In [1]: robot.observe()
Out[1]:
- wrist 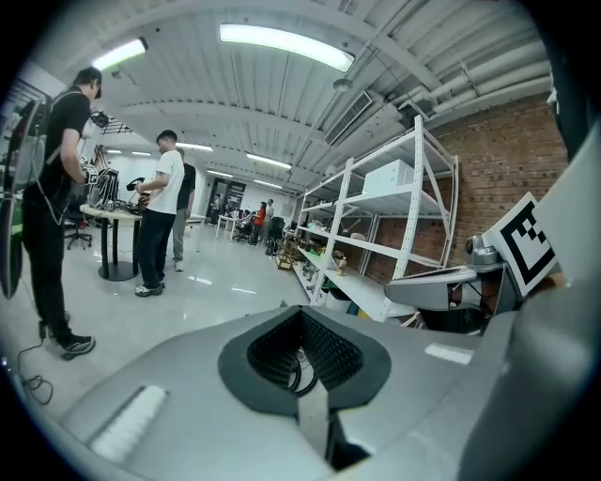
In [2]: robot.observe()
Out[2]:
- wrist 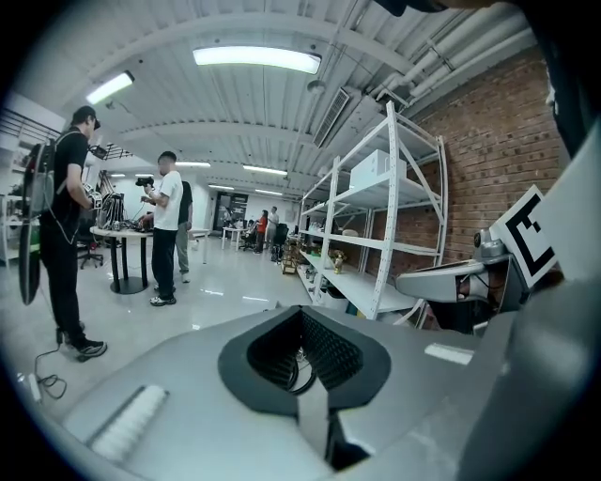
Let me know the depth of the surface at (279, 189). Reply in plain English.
Judging by eye, the surface at (279, 189) is 5.45 m from the camera.
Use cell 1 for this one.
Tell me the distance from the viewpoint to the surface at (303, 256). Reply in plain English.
Along the camera's viewing axis, the surface at (303, 256) is 3.30 m out.
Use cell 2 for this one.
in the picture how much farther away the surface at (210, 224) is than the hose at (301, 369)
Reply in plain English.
Measured from the camera, the surface at (210, 224) sits behind the hose at (301, 369) by 4.38 m.
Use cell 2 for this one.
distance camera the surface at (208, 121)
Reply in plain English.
The surface at (208, 121) appears at a camera distance of 2.00 m.
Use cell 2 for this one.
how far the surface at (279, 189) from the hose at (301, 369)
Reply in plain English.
The 3D distance between the surface at (279, 189) and the hose at (301, 369) comes to 5.53 m.
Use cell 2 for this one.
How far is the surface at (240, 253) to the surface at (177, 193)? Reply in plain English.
The surface at (240, 253) and the surface at (177, 193) sit about 3.49 m from each other.
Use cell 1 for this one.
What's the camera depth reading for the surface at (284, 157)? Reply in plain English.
The distance from the camera to the surface at (284, 157) is 3.84 m.
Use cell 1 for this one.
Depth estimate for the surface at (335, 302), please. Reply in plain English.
The surface at (335, 302) sits 1.25 m from the camera.
